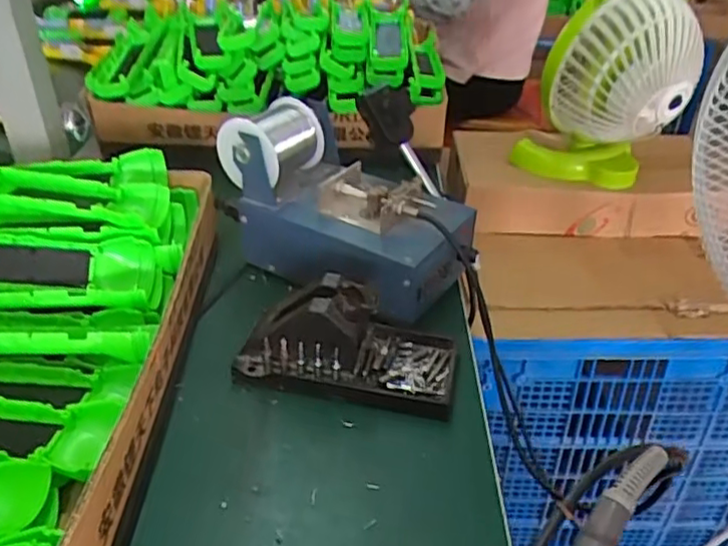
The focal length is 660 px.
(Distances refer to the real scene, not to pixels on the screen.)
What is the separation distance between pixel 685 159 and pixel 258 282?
2.710 feet

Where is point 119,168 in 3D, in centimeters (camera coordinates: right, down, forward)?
(-21.5, -9.2, 58.1)

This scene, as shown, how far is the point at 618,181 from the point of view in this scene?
3.310 feet

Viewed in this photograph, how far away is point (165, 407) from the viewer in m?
0.46

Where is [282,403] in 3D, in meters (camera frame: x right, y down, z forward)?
(-0.059, 0.093, 0.472)

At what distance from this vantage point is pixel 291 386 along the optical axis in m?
0.47

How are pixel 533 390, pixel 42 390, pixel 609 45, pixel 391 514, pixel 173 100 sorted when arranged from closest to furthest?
1. pixel 391 514
2. pixel 42 390
3. pixel 173 100
4. pixel 533 390
5. pixel 609 45

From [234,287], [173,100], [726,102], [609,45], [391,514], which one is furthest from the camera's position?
[609,45]

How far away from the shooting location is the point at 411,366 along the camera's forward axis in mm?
494

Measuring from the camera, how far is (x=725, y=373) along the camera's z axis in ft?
2.79

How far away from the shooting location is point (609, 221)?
1.02 m

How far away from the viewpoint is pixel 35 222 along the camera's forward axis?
541 millimetres

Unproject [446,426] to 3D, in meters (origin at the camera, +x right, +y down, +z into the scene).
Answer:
(0.059, 0.109, 0.466)

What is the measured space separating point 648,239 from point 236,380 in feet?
2.56

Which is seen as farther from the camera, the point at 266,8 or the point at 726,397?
the point at 726,397

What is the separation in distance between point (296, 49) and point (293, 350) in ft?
1.41

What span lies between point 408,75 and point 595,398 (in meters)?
0.48

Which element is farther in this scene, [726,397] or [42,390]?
[726,397]

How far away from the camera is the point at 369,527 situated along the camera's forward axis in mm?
394

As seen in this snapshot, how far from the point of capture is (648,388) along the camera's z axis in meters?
0.86

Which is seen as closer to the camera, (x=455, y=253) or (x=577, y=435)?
(x=455, y=253)

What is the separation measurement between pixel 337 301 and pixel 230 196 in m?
0.20

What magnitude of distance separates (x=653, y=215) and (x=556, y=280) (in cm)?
17.6
